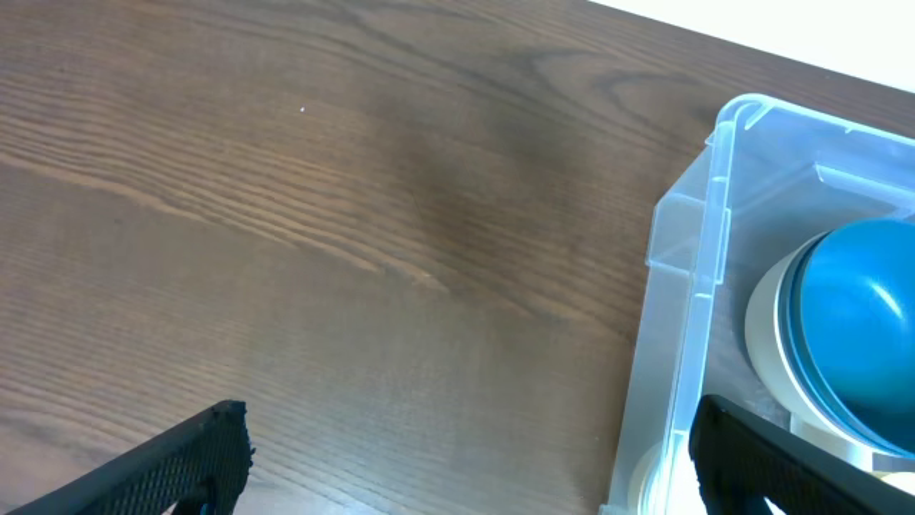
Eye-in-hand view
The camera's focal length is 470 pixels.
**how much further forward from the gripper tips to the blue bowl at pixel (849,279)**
26.3 cm

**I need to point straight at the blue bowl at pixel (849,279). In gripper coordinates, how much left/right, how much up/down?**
right: 32.1 cm and down: 11.0 cm

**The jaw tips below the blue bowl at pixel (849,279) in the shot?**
yes

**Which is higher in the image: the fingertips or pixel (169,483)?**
the fingertips

